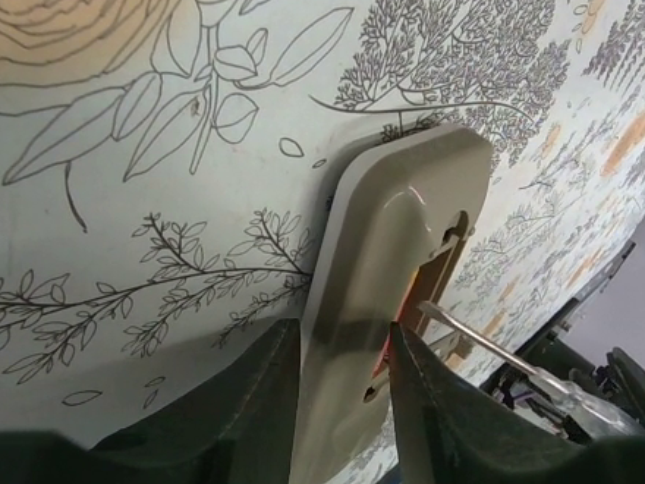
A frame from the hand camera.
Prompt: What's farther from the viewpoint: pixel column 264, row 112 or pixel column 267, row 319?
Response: Pixel column 267, row 319 is further away.

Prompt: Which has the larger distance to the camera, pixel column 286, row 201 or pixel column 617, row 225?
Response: Probably pixel column 617, row 225.

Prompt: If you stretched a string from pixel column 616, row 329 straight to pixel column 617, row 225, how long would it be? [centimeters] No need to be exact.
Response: Approximately 34 centimeters.

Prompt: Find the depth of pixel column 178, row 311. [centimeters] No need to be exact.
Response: 12 centimeters.

